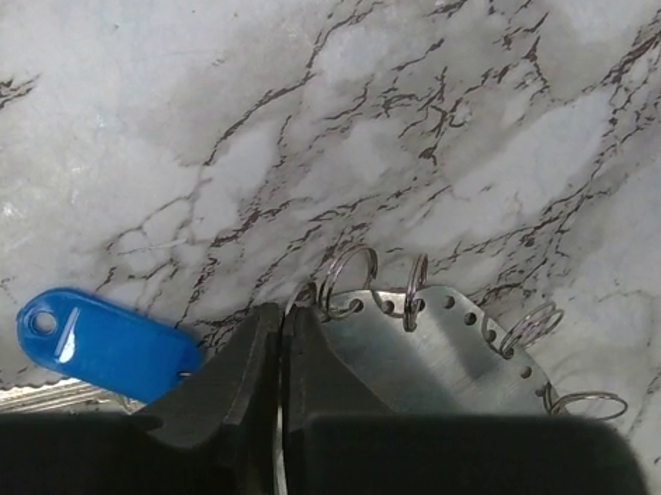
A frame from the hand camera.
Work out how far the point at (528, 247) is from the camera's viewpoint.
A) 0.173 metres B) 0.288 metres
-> A) 0.173 metres
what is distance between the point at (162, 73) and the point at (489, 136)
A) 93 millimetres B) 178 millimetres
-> A) 93 millimetres
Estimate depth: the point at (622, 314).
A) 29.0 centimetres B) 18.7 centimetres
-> B) 18.7 centimetres
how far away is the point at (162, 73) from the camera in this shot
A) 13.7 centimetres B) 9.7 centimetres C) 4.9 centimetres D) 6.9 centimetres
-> A) 13.7 centimetres
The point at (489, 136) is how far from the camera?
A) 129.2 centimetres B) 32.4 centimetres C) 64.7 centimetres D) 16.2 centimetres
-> D) 16.2 centimetres
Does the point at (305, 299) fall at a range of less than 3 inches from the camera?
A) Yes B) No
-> B) No
